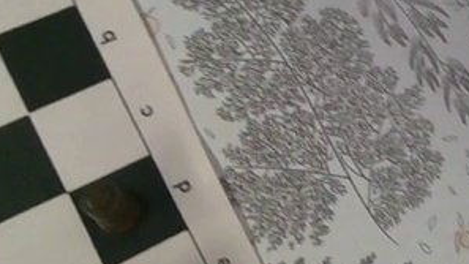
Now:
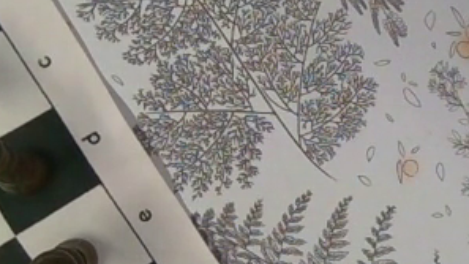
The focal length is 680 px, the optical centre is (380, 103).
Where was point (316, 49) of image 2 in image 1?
[391, 121]
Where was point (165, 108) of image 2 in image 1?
[250, 163]
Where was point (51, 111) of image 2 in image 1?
[148, 157]
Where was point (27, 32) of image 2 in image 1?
[134, 82]
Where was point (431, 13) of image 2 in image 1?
out of view
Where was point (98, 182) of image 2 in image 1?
[184, 228]
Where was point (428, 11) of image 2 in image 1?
out of view
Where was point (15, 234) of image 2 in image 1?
out of view
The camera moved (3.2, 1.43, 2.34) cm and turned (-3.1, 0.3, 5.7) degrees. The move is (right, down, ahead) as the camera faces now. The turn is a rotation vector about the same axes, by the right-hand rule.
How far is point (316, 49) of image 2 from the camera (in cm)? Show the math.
Same point in image 1: (391, 121)
Lens distortion: small
Without the rotation = (391, 121) rotated by (3.1, -0.3, -5.7) degrees = (387, 83)
Disparity in x = 387 − 316 = 71 px
Pixels from centre = 387 − 380 = 7 px
Depth = (focal length × move right − pixels from centre × move ahead) / disparity = (680 × 3.2 − 7 × 2.34) / 71 = (2176 − 16.38) / 71 = 2159.62 / 71 = 30.4 cm
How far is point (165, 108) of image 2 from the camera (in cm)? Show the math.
Same point in image 1: (250, 163)
Lens distortion: small
Without the rotation = (250, 163) rotated by (3.1, -0.3, -5.7) degrees = (252, 139)
Disparity in x = 252 − 165 = 87 px
Pixels from centre = 252 − 380 = -128 px
Depth = (focal length × move right − pixels from centre × move ahead) / disparity = (680 × 3.2 − (-128) × 2.34) / 87 = (2176 − (-299.52)) / 87 = 2475.52 / 87 = 28.5 cm
